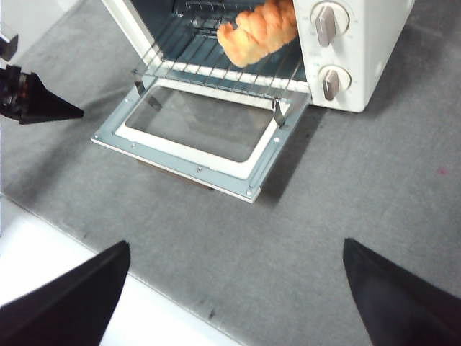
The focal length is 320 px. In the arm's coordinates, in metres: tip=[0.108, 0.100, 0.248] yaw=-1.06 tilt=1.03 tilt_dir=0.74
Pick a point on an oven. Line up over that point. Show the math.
Oven: pixel (209, 120)
Where the gripper would land: (324, 342)
Offset right in the picture ≈ -0.127 m
Offset up in the picture ≈ 0.309 m
Picture right, in the arm's axes = (cos(yaw), sin(yaw)) = (cos(-1.06), sin(-1.06)) = (0.489, -0.872)
Picture up, in the arm's axes = (-sin(yaw), cos(yaw)) = (0.872, 0.489)
Move = offset right × picture right + offset up × picture up = -0.127 × (0.489, -0.872) + 0.309 × (0.872, 0.489) = (0.207, 0.262) m
Goal = tip + move = (0.108, 0.100) + (0.207, 0.262) = (0.315, 0.362) m
Distance to move = √(0.207² + 0.262²) = 0.334 m
Lined up before the move (within 0.02 m)? 0.334 ≥ 0.02, so no
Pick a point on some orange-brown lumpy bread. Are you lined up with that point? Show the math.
Orange-brown lumpy bread: pixel (268, 28)
Where the gripper would land: (324, 342)
Offset right in the picture ≈ -0.001 m
Offset up in the picture ≈ 0.310 m
Picture right, in the arm's axes = (cos(yaw), sin(yaw)) = (cos(-1.06), sin(-1.06)) = (0.489, -0.872)
Picture up, in the arm's axes = (-sin(yaw), cos(yaw)) = (0.872, 0.489)
Move = offset right × picture right + offset up × picture up = -0.001 × (0.489, -0.872) + 0.310 × (0.872, 0.489) = (0.270, 0.152) m
Goal = tip + move = (0.108, 0.100) + (0.270, 0.152) = (0.378, 0.252) m
Distance to move = √(0.270² + 0.152²) = 0.310 m
Lined up (within 0.02 m)? 0.310 ≥ 0.02, so no
